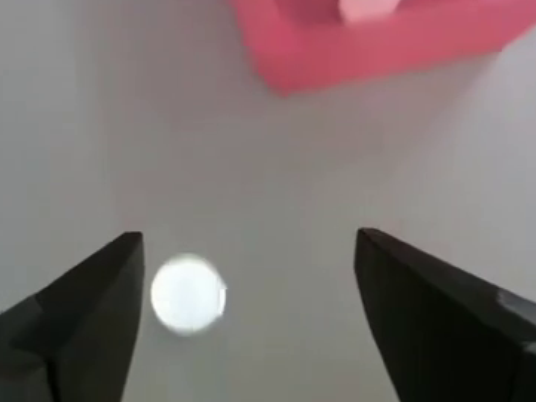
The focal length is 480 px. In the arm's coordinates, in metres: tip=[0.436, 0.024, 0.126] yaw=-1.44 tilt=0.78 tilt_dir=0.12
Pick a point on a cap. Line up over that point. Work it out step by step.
Cap: at (186, 291)
Where the gripper would land: (232, 323)
Offset right in the image ~ -0.020 m
Offset up in the image ~ 0.004 m
Image right, in the arm's axes = (cos(yaw), sin(yaw)) = (cos(-1.44), sin(-1.44)) = (0.130, -0.991)
Image up, in the arm's axes = (-sin(yaw), cos(yaw)) = (0.991, 0.130)
Move = offset right * image right + offset up * image up = -0.020 * (0.130, -0.991) + 0.004 * (0.991, 0.130) = (0.001, 0.020) m
New position = tip + move = (0.436, 0.024) + (0.001, 0.020) = (0.437, 0.044) m
Length of the move = sqrt(0.001**2 + 0.020**2) = 0.02002 m
Lined up before the move (within 0.02 m)? 0.02002 >= 0.02, so no
